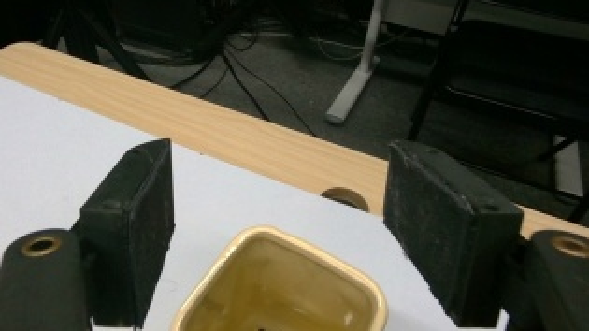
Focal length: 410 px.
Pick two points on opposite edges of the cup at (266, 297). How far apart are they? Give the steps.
True span ≈ 9.0 cm
Opposite edges: (187, 297), (384, 297)
Apparent span = 384 − 187 = 197 px
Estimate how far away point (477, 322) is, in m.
0.075
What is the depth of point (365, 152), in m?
1.386
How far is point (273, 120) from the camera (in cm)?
150.1
